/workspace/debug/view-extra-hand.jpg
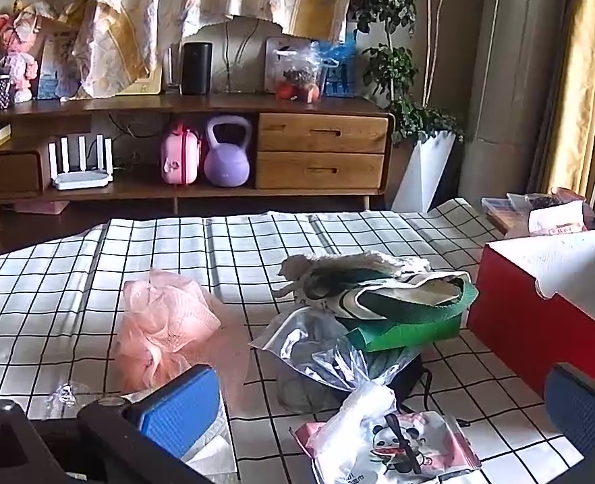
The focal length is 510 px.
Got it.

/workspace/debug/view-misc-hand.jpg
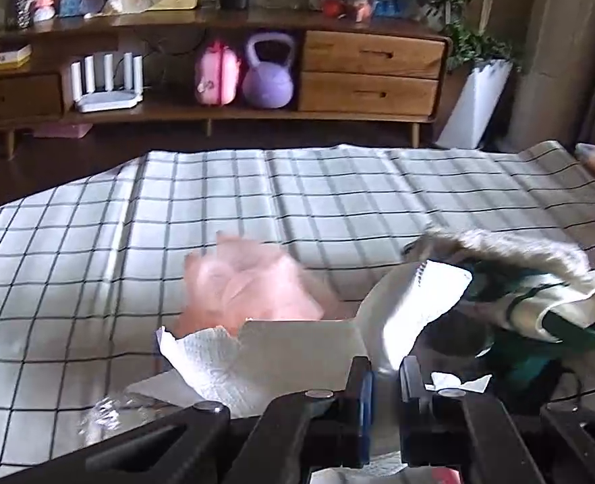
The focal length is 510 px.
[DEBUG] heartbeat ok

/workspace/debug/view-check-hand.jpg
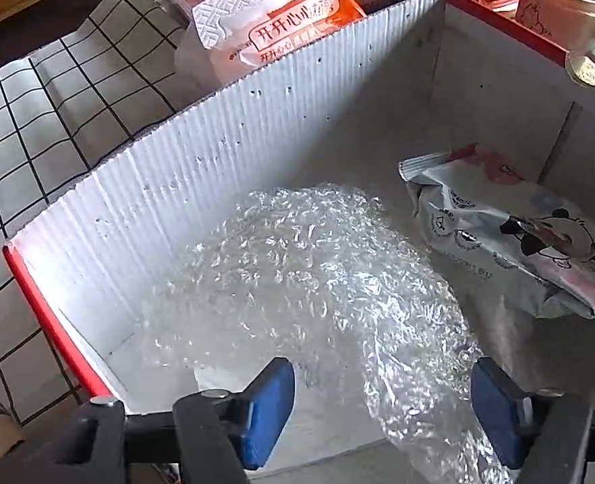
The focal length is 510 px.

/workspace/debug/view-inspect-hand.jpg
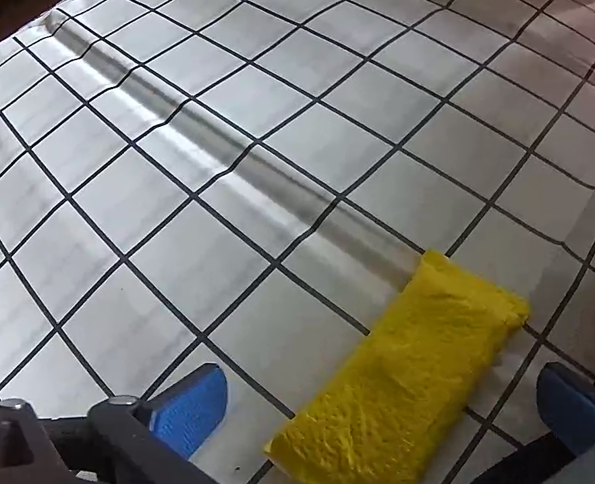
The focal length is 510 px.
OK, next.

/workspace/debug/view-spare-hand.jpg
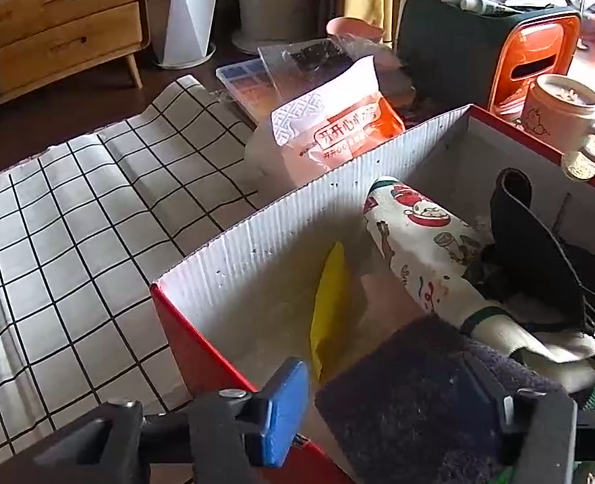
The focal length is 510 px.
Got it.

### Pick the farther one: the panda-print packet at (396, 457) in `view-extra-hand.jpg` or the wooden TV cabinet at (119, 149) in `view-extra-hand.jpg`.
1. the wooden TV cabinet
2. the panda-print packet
1. the wooden TV cabinet

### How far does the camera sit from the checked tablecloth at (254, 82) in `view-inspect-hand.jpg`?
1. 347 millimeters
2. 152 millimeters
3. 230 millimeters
3. 230 millimeters

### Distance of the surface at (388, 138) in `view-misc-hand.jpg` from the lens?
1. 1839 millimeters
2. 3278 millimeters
1. 1839 millimeters

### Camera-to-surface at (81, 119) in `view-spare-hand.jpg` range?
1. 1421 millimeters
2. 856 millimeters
1. 1421 millimeters

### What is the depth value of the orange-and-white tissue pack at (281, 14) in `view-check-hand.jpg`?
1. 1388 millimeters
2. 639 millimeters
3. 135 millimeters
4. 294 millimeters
4. 294 millimeters

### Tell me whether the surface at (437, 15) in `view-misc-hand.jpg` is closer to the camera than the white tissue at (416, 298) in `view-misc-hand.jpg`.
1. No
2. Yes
1. No

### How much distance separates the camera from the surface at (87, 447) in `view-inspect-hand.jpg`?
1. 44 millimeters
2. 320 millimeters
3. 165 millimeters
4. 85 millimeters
4. 85 millimeters

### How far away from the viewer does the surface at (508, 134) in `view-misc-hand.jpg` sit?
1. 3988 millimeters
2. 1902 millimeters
2. 1902 millimeters

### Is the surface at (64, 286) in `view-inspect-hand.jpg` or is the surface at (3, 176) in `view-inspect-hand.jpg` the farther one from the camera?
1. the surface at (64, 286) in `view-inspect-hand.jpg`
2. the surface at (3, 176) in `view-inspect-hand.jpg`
2. the surface at (3, 176) in `view-inspect-hand.jpg`

